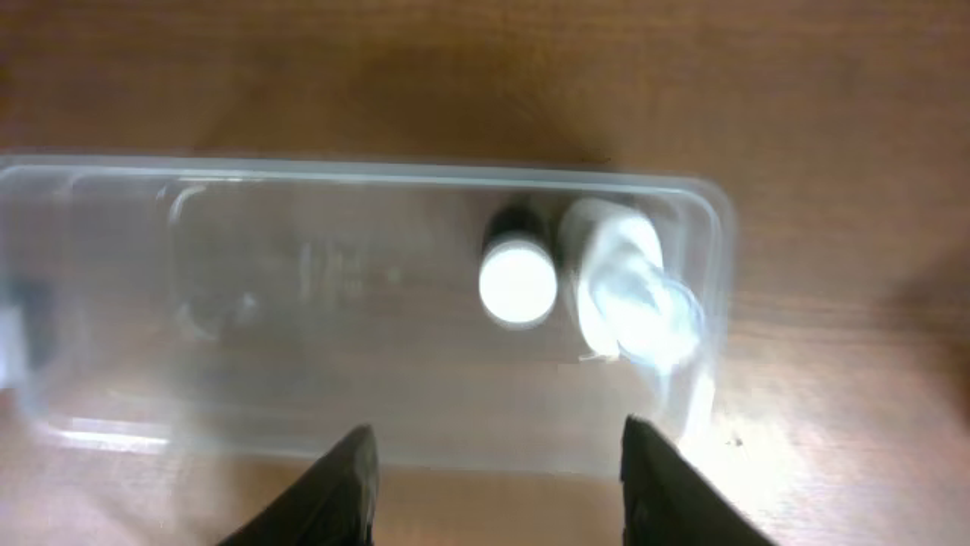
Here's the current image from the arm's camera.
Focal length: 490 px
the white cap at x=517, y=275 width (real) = 2.9 centimeters
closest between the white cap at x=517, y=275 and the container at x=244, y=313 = the white cap
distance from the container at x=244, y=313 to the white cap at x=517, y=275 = 21.8 centimeters
